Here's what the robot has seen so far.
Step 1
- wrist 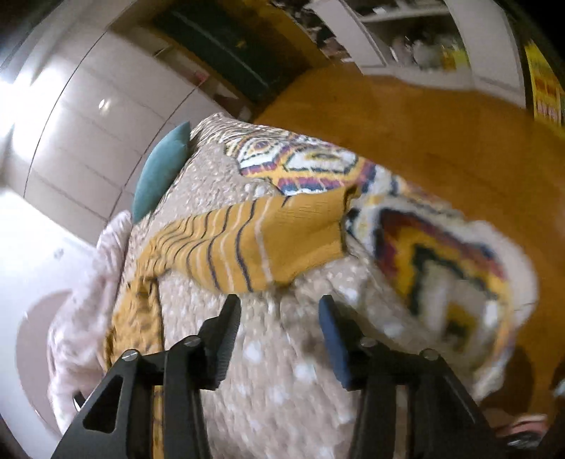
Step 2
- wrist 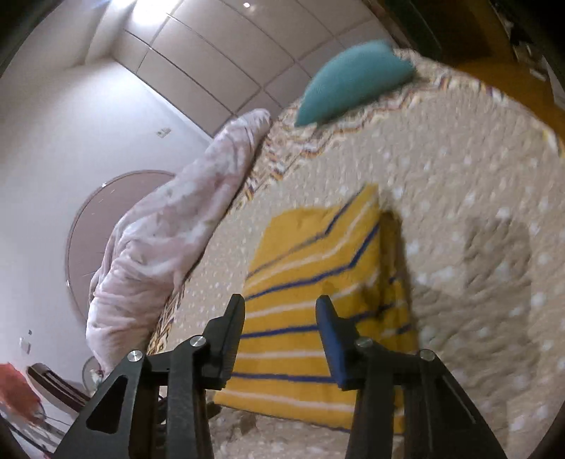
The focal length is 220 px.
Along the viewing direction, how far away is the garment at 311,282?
0.6 feet
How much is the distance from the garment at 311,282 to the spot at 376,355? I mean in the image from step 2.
0.4 feet
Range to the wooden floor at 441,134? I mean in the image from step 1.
2.1 feet
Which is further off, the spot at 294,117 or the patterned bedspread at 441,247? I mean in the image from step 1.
the spot at 294,117
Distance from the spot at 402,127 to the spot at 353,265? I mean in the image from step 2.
1.1 feet
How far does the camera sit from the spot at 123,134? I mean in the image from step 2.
4.7 feet
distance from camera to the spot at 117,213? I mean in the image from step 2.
4.2 feet
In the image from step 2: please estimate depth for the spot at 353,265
0.5 feet
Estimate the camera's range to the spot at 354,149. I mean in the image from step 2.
1.3 feet
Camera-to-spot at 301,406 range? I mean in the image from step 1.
0.3 feet
